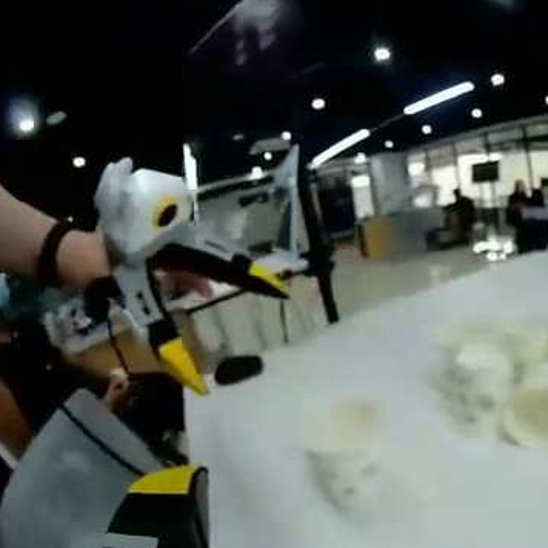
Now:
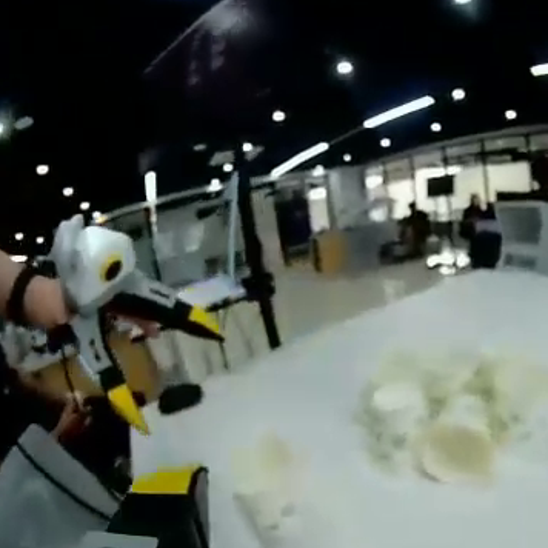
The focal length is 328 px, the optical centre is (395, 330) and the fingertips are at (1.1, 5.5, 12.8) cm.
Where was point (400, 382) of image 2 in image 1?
[482, 344]
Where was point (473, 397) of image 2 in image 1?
out of view
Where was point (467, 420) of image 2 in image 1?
out of view
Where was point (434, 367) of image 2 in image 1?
[515, 331]
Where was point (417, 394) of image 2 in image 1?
[500, 357]
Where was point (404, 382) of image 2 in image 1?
[485, 344]
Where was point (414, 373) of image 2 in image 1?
[495, 336]
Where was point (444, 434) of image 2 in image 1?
[530, 397]
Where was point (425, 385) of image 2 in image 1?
[508, 348]
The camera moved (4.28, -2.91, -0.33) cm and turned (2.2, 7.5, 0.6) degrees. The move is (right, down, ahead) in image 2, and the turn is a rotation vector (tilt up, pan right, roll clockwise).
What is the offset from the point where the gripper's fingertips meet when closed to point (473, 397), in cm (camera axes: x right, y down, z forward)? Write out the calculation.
Match in image 1: out of view, so can't triangulate
Depth by eye ≈ 36.0 cm
Right of the camera ≈ 8.8 cm
Down from the camera ≈ 7.7 cm
Offset = (right, down, depth) - fingertips = (8.8, 7.7, 36.0) - (1.1, 5.5, 12.8) = (7.7, 2.2, 23.2) cm
Would the fingertips close on that exact spot? no
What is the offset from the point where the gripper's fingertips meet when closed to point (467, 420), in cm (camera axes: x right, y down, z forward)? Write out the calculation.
Match in image 1: out of view, so can't triangulate
Depth by eye ≈ 30.3 cm
Right of the camera ≈ 6.9 cm
Down from the camera ≈ 8.7 cm
Offset = (right, down, depth) - fingertips = (6.9, 8.7, 30.3) - (1.1, 5.5, 12.8) = (5.8, 3.2, 17.5) cm
Would the fingertips close on that exact spot? no
